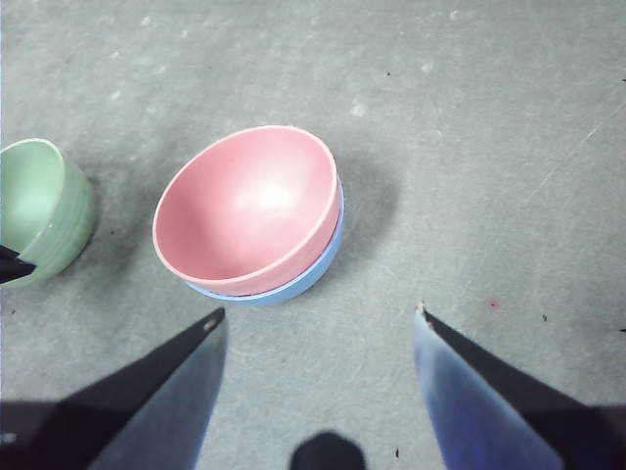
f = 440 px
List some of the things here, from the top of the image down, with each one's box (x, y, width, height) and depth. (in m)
1. pink bowl: [153, 125, 186, 171]; 0.414 m
2. blue bowl: [187, 181, 157, 125]; 0.319 m

